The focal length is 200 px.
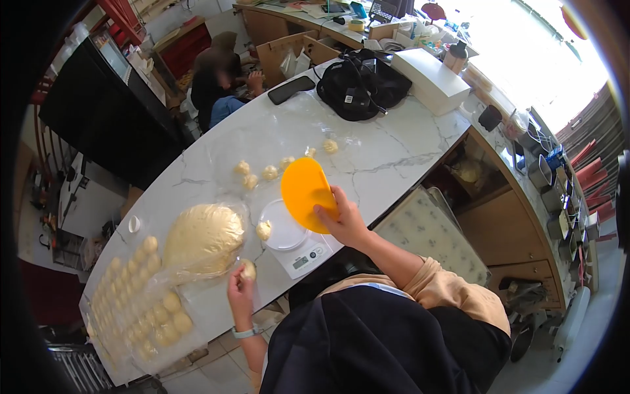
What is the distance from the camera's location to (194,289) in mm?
477

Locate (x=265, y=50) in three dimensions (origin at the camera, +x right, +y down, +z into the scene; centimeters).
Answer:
(-34.0, -90.2, 91.0)

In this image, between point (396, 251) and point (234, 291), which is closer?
point (396, 251)

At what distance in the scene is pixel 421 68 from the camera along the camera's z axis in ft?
1.813

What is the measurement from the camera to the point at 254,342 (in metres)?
0.336

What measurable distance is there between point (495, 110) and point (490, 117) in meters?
0.047

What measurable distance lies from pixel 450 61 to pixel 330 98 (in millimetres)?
518

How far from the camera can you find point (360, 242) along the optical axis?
0.354m

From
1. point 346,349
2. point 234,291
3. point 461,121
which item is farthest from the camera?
point 461,121

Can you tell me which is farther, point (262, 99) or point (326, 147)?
point (262, 99)

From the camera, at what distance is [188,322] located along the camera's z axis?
0.406 meters

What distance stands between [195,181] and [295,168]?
415 millimetres

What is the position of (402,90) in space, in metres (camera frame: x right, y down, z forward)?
(0.275, -0.388, 0.583)

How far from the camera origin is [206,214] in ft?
1.496

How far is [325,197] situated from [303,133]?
302 millimetres

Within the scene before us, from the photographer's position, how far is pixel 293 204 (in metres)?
0.379

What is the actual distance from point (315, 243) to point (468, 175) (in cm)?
92.9

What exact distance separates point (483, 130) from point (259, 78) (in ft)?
3.677

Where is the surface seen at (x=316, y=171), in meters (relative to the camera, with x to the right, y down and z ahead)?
(-0.010, -0.051, 0.335)

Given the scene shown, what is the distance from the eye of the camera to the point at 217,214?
45.8 cm

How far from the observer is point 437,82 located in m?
0.542

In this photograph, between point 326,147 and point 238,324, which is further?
point 326,147

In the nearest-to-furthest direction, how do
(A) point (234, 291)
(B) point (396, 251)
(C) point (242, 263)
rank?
(B) point (396, 251) < (A) point (234, 291) < (C) point (242, 263)
